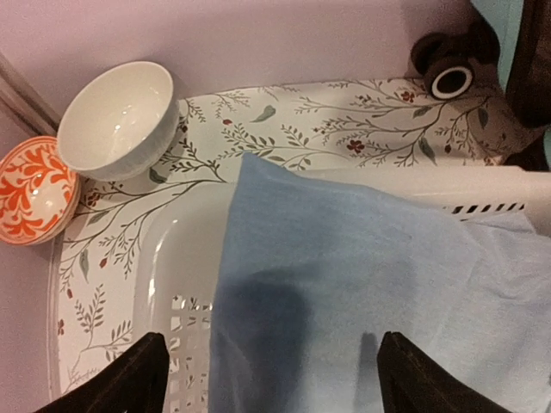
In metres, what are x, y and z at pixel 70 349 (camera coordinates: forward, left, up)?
(0.203, 0.188, -0.136)

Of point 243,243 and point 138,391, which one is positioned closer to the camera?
point 138,391

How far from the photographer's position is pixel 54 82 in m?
0.24

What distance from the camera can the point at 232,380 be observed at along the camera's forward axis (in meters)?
0.10

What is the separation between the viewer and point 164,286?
0.401 feet

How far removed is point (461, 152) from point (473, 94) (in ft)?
0.31

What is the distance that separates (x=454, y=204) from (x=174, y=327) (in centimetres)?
14.7

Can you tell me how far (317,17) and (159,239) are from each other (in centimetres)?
22.2

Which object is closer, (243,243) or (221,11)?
(243,243)

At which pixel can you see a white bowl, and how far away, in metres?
(117,120), 0.252 metres

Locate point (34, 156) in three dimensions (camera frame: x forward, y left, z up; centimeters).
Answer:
(24.1, 25.8, 5.0)

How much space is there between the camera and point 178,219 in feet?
0.42

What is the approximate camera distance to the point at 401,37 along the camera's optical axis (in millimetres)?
237

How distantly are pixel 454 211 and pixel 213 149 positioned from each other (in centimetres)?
20.8

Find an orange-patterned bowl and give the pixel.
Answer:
(34, 189)

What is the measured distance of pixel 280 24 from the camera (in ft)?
0.74

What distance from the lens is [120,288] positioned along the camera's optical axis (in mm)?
223

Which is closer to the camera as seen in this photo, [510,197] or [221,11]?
[510,197]

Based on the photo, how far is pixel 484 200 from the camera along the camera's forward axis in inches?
4.89
